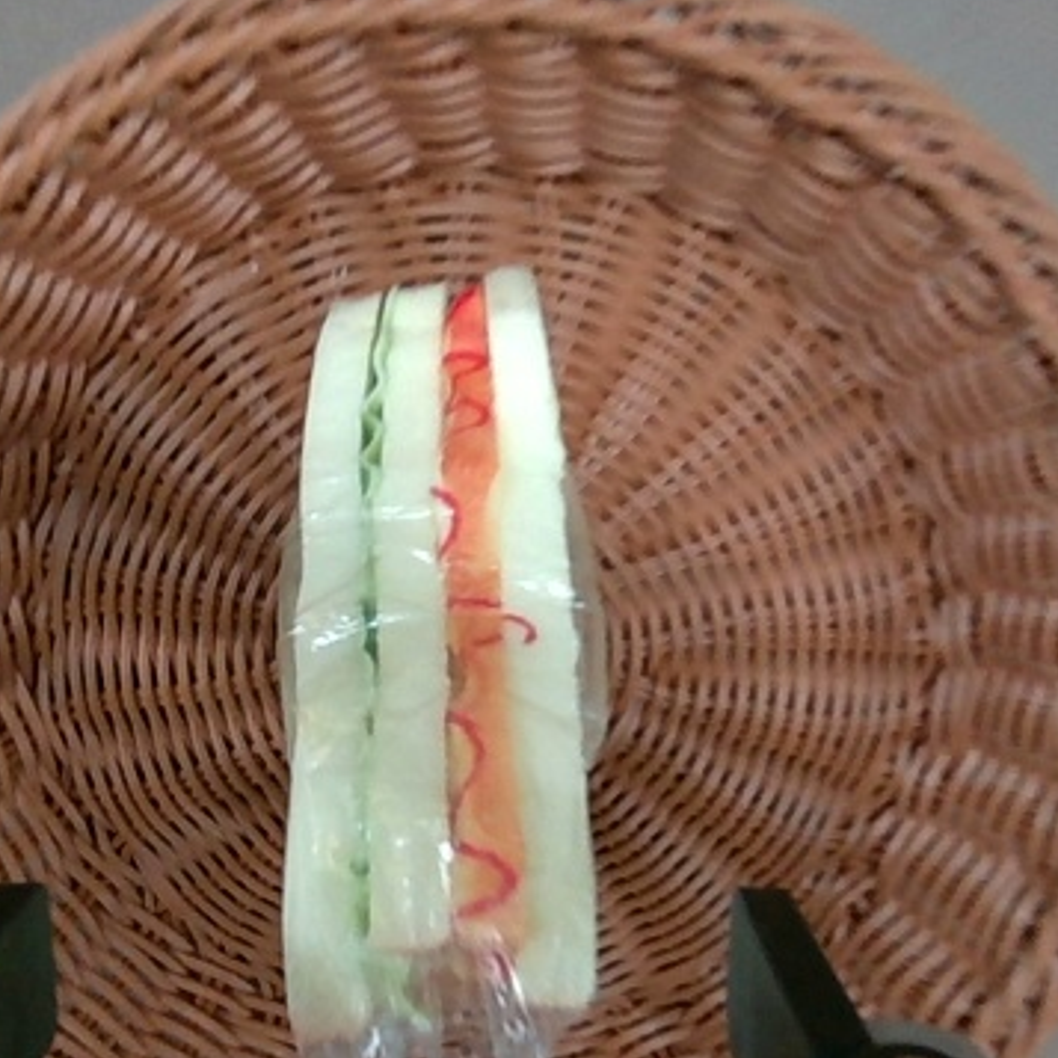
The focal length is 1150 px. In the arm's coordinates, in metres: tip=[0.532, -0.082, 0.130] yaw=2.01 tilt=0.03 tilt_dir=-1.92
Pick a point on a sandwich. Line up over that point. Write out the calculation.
Sandwich: at (434, 700)
Going straight down, the gripper lands at: (404, 882)
Offset right in the image ≈ 0.003 m
Offset up in the image ≈ 0.022 m
Image right, in the arm's axes = (cos(yaw), sin(yaw)) = (cos(2.01), sin(2.01)) = (-0.425, 0.905)
Image up, in the arm's axes = (-sin(yaw), cos(yaw)) = (-0.905, -0.425)
Move = offset right · image right + offset up · image up = 0.003 · (-0.425, 0.905) + 0.022 · (-0.905, -0.425) = (-0.021, -0.007) m
Goal = tip + move = (0.532, -0.082) + (-0.021, -0.007) = (0.511, -0.089) m
Length of the move = √((-0.021)² + (-0.007)²) = 0.022 m
Already lined up (within 0.02 m)? 0.022 ≥ 0.02, so no
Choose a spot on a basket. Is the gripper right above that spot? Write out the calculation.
Basket: at (63, 404)
Going straight down, the gripper lands at: (404, 882)
Offset right in the image ≈ -0.088 m
Offset up in the image ≈ 0.068 m
Image right, in the arm's axes = (cos(yaw), sin(yaw)) = (cos(2.01), sin(2.01)) = (-0.425, 0.905)
Image up, in the arm's axes = (-sin(yaw), cos(yaw)) = (-0.905, -0.425)
Move = offset right · image right + offset up · image up = -0.088 · (-0.425, 0.905) + 0.068 · (-0.905, -0.425) = (-0.024, -0.109) m
Goal = tip + move = (0.532, -0.082) + (-0.024, -0.109) = (0.508, -0.191) m
Length of the move = √((-0.024)² + (-0.109)²) = 0.112 m
Lined up (within 0.02 m)? 0.112 ≥ 0.02, so no
